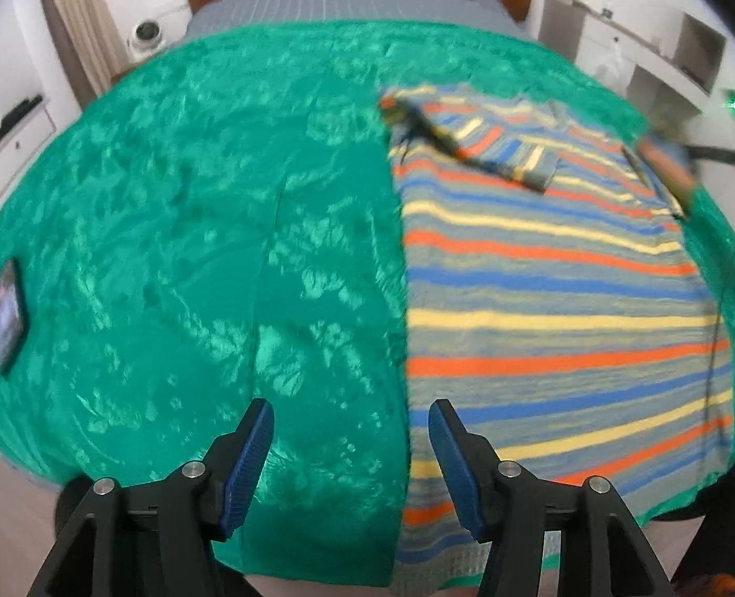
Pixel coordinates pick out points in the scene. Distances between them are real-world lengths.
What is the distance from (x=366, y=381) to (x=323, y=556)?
0.093 meters

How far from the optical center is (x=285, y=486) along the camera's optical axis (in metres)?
0.133

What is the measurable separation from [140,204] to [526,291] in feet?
1.080

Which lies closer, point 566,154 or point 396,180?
point 396,180

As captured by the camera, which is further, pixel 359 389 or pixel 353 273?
pixel 353 273

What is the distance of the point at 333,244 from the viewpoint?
207mm

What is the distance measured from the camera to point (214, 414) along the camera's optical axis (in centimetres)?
15.0

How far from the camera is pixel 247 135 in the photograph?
0.291 m

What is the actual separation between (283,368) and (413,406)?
0.071 metres

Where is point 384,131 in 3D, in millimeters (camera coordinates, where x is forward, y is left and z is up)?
(290, -19, 166)

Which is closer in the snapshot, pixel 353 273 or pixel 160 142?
pixel 353 273

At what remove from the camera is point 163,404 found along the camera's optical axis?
0.151 metres

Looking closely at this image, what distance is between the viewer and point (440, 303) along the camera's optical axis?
181mm

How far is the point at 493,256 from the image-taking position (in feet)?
0.660

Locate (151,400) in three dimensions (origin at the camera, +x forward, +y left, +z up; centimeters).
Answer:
(15.1, 12.6, -5.7)

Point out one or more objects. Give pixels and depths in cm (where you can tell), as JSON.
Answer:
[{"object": "dark phone", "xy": [6, 315]}, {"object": "green spread", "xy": [169, 225], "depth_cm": 22.3}, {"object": "striped shirt", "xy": [553, 299], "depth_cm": 18.5}]

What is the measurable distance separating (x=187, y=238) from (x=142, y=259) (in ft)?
0.136

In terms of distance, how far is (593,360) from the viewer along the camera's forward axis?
0.537ft
